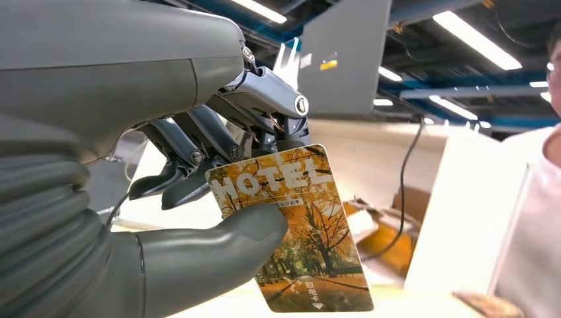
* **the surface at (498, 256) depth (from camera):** 45 cm.
